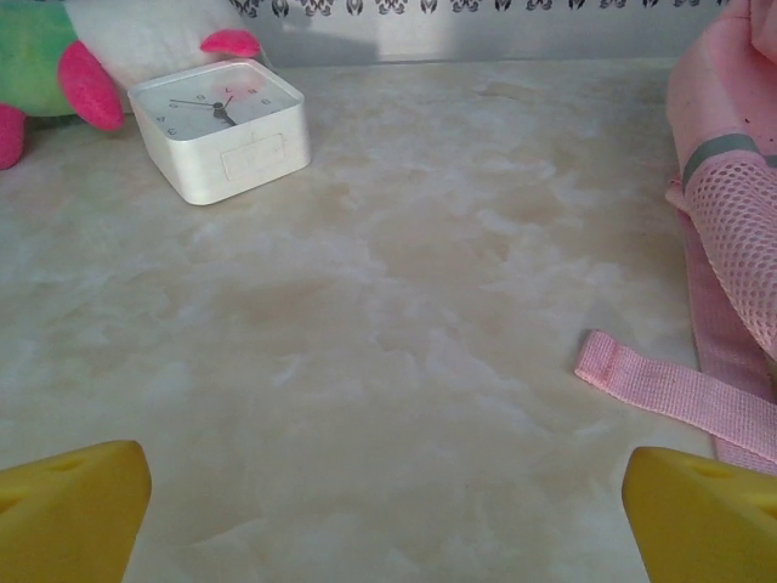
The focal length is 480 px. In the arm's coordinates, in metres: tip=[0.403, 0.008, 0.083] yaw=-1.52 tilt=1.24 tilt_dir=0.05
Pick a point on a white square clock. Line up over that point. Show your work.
White square clock: pixel (219, 128)
Where the gripper would land: (381, 574)
Gap right in the picture ~ -0.092 m
Gap up in the picture ~ 0.211 m
Picture right, in the arm's axes = (cos(yaw), sin(yaw)) = (cos(-1.52), sin(-1.52)) = (0.051, -0.999)
Picture up, in the arm's axes = (-sin(yaw), cos(yaw)) = (0.999, 0.051)
Move = gap right * picture right + gap up * picture up = -0.092 * (0.051, -0.999) + 0.211 * (0.999, 0.051) = (0.206, 0.103) m
New position = tip + move = (0.403, 0.008) + (0.206, 0.103) = (0.609, 0.111) m
Length of the move = sqrt(0.206**2 + 0.103**2) = 0.230 m
Lined up before moving (within 0.02 m)? 0.230 >= 0.02, so no
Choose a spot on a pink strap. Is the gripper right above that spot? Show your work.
Pink strap: pixel (680, 395)
Where the gripper would land: (381, 574)
Gap right in the picture ~ 0.114 m
Gap up in the picture ~ 0.060 m
Picture right, in the arm's axes = (cos(yaw), sin(yaw)) = (cos(-1.52), sin(-1.52)) = (0.051, -0.999)
Picture up, in the arm's axes = (-sin(yaw), cos(yaw)) = (0.999, 0.051)
Move = gap right * picture right + gap up * picture up = 0.114 * (0.051, -0.999) + 0.060 * (0.999, 0.051) = (0.066, -0.111) m
New position = tip + move = (0.403, 0.008) + (0.066, -0.111) = (0.469, -0.103) m
Length of the move = sqrt(0.066**2 + (-0.111)**2) = 0.129 m
Lined up (within 0.02 m)? 0.129 >= 0.02, so no
